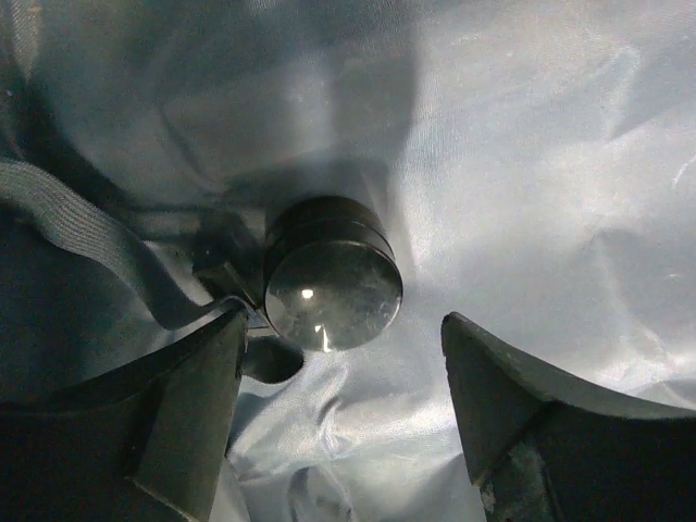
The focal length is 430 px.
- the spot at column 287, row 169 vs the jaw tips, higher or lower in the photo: higher
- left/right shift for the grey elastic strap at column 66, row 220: 0.073 meters left
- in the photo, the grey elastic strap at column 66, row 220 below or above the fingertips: above
